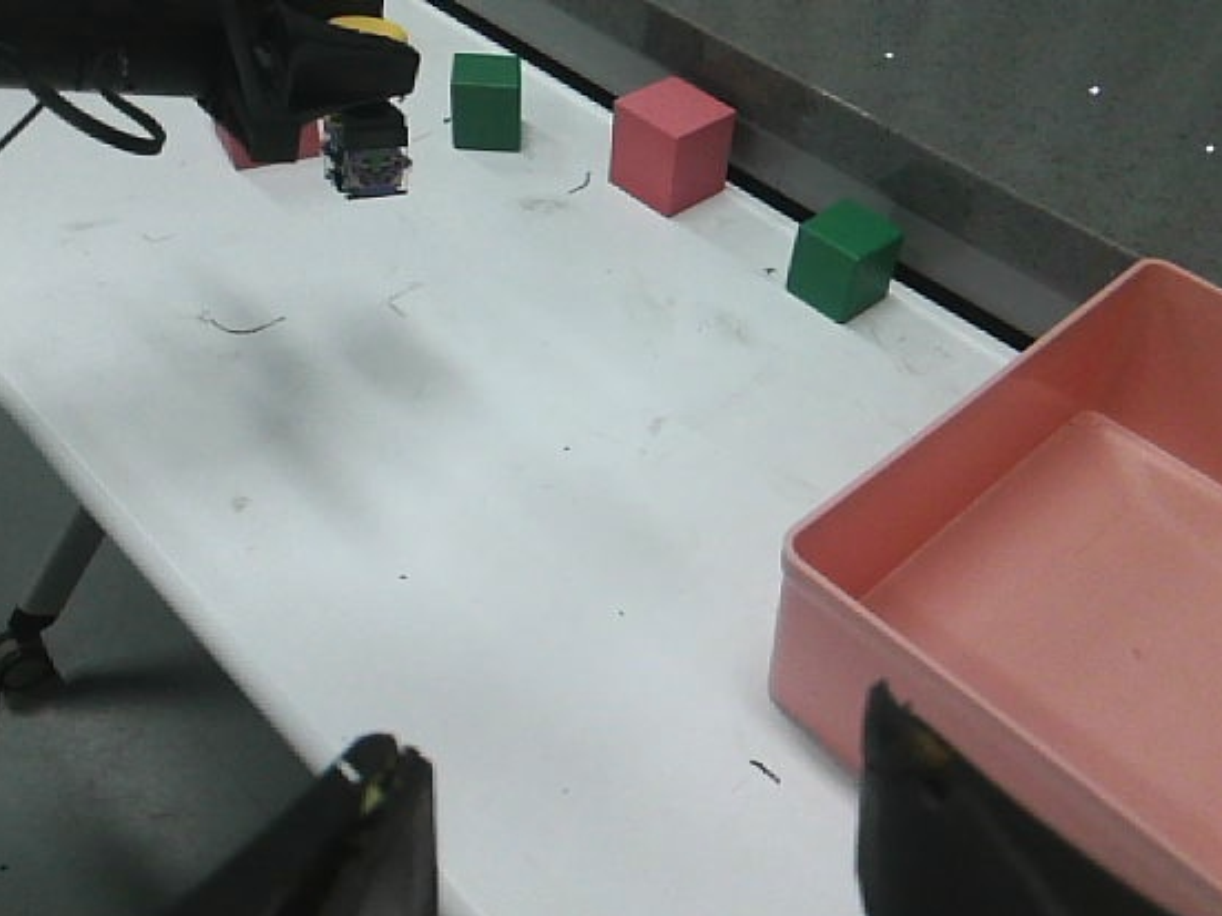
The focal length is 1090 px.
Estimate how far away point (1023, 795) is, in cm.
39.9
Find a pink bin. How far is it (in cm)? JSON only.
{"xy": [1085, 575], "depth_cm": 55.7}
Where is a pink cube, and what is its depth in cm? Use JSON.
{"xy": [673, 131], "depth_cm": 71.2}
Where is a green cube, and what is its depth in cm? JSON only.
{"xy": [843, 245], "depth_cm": 66.0}
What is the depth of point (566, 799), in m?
0.461
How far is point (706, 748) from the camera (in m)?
0.482
